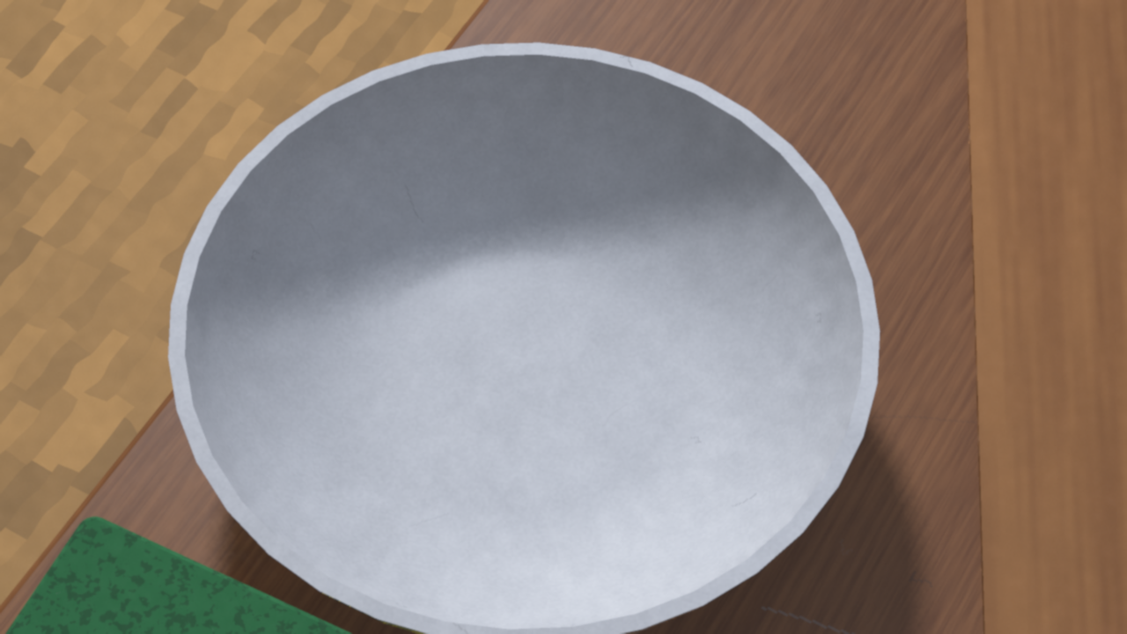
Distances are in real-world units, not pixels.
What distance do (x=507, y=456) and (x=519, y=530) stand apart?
0.016 metres

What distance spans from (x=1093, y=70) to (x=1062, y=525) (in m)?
0.113

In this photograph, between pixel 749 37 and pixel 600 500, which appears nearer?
pixel 600 500

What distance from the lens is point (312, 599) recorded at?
40.8 cm

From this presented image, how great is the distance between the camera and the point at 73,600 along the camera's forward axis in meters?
0.369

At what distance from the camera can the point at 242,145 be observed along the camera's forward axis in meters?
1.414

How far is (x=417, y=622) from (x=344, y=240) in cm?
9.7

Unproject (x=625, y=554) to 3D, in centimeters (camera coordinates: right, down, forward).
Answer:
(1.2, 4.4, 40.7)

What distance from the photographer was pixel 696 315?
1.431ft

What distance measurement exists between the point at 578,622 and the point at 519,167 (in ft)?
0.344

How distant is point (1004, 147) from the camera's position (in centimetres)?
46.5

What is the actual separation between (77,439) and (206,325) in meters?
0.915

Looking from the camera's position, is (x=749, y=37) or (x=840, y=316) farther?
(x=749, y=37)

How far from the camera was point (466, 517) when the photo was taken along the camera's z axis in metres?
0.413

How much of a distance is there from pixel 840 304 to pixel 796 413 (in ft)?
0.073

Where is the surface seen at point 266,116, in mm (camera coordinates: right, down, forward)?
(-194, -131, 1427)

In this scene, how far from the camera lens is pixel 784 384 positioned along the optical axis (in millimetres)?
420

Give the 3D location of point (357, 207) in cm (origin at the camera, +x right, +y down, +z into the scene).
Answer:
(-4.1, -2.2, 43.9)

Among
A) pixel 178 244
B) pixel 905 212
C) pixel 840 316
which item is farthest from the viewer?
pixel 178 244

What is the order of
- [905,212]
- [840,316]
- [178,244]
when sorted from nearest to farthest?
[840,316]
[905,212]
[178,244]

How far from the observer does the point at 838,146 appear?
18.36 inches

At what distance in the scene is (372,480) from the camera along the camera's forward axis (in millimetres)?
417
